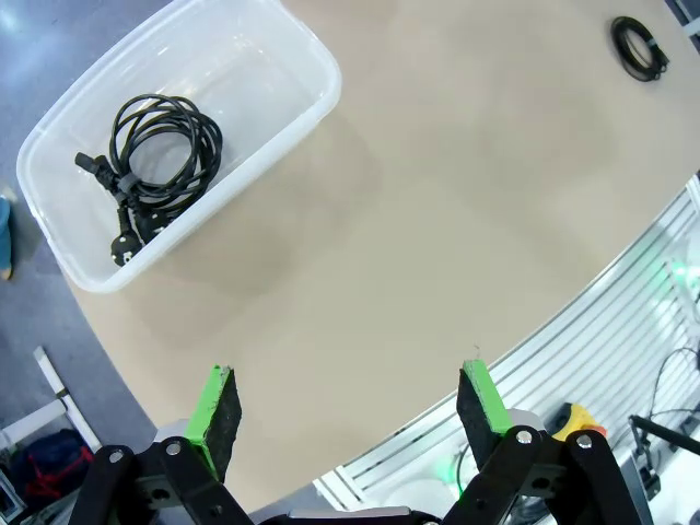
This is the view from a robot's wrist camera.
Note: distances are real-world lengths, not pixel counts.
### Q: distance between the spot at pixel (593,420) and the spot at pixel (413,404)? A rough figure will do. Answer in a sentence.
The 3D distance between the spot at pixel (593,420) and the spot at pixel (413,404) comes to 16 in.

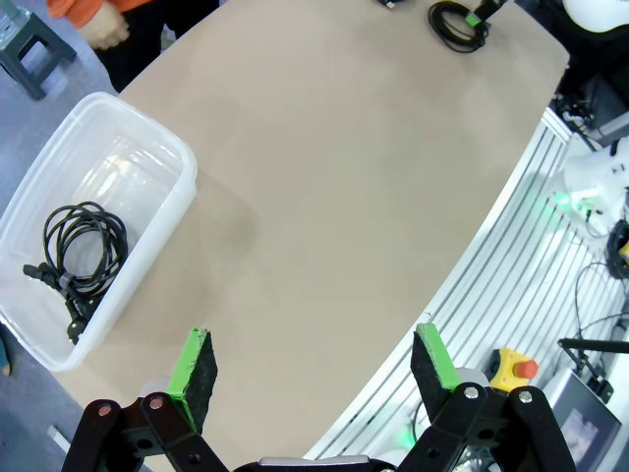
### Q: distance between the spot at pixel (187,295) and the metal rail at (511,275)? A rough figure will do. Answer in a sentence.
The 3D distance between the spot at pixel (187,295) and the metal rail at (511,275) comes to 25 in.

